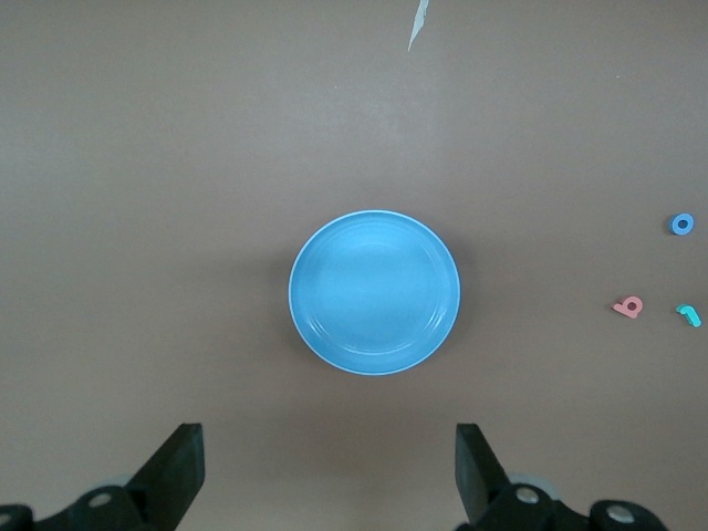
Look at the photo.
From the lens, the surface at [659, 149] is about 48 centimeters away.
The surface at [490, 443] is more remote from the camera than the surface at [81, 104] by 9 centimeters.
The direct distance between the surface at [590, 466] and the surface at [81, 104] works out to 77 centimeters.
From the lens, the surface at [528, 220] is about 50 centimeters away.
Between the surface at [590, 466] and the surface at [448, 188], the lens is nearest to the surface at [448, 188].
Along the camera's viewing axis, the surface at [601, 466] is 57 centimeters out.
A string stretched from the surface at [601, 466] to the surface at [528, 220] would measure 35 centimeters.
